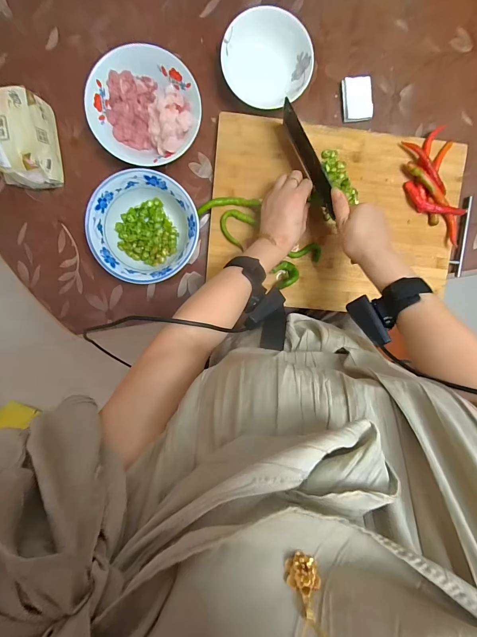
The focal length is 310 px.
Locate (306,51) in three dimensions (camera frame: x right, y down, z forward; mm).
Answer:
(110, -430, 496)

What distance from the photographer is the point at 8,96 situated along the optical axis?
455 millimetres

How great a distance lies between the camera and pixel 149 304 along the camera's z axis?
0.59 metres

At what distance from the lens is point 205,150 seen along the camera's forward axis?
0.55m

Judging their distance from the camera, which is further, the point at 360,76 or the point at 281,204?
the point at 360,76

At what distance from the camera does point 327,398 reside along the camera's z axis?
225 millimetres

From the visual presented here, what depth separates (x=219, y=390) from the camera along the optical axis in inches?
9.22

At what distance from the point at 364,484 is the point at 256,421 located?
7.0 centimetres

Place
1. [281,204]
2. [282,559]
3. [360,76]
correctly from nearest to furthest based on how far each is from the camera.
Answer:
[282,559], [281,204], [360,76]

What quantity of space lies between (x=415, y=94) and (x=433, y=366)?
0.51 metres

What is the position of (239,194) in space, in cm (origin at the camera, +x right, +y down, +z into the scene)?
(0.1, -22.2, 55.2)

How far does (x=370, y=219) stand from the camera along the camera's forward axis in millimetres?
416

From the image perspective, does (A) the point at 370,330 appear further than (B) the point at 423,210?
No

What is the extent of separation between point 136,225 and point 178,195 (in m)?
0.10

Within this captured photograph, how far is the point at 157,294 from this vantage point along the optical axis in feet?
1.93

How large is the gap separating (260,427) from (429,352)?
262 mm

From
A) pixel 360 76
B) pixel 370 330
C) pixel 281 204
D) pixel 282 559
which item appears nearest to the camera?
pixel 282 559

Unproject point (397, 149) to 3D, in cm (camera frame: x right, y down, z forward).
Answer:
(28.4, -30.1, 54.9)

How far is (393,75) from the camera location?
544mm

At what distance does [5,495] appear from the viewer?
12.2cm

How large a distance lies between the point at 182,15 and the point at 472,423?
711 millimetres

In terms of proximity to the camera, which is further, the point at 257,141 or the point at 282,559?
the point at 257,141

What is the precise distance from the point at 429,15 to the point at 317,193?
0.36m
